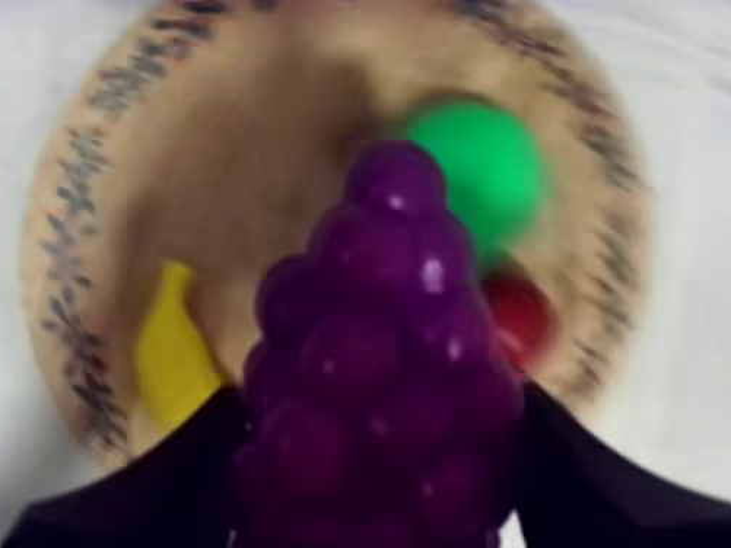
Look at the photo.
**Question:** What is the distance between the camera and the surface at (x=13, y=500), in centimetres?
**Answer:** The surface at (x=13, y=500) sits about 24.9 centimetres away.

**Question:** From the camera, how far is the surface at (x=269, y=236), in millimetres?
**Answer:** It's about 243 millimetres away.

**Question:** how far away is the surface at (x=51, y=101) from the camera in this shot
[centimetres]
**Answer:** Depth: 21.2 centimetres.

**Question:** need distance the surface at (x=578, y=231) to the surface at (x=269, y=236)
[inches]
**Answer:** That's roughly 5.9 inches.

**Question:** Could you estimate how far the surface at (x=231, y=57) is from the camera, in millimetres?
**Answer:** 219 millimetres.

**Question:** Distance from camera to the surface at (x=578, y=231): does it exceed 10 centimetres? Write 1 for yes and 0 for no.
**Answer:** 1

